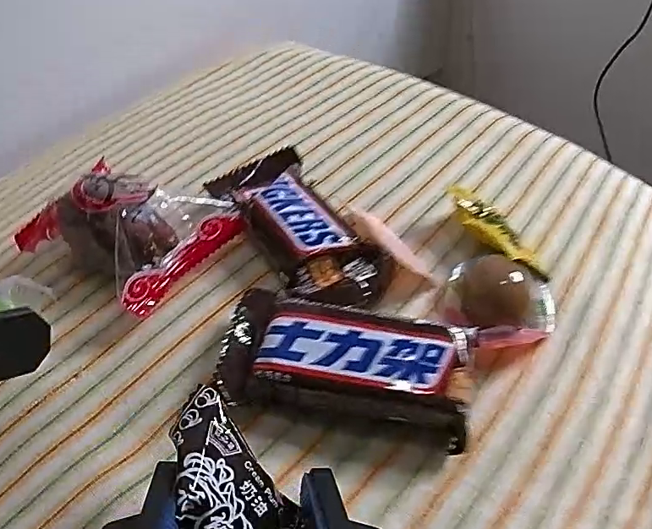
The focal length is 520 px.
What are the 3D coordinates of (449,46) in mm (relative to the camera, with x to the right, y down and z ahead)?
(161, -275, 605)

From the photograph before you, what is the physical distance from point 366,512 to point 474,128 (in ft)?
0.675

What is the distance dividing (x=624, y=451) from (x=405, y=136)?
177 millimetres

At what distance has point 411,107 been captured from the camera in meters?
0.278

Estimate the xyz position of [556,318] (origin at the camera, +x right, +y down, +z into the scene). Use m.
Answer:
(0.084, 0.016, 0.175)

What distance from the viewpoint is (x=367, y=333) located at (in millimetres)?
145

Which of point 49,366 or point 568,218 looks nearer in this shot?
point 49,366

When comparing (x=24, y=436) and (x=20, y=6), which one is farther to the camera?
(x=20, y=6)

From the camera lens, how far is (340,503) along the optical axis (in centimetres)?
9.5

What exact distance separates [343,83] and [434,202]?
0.389 ft

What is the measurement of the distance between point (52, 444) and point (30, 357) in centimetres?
3.3

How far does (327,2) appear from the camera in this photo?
0.424 metres

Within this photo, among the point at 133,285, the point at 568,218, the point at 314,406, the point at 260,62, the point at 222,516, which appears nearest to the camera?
the point at 222,516

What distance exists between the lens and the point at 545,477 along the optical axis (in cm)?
13.3

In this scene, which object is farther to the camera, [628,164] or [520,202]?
[628,164]

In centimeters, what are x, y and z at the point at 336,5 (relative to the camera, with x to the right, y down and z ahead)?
(1.8, -23.7, 43.5)

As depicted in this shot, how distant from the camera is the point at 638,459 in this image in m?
0.135

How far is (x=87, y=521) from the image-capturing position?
11.8 centimetres

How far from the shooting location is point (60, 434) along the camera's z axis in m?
0.137

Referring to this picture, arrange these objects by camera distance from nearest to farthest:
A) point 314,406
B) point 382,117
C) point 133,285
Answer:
point 314,406 → point 133,285 → point 382,117

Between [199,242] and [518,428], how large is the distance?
0.124 m

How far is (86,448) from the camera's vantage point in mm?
135

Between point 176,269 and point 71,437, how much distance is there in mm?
67
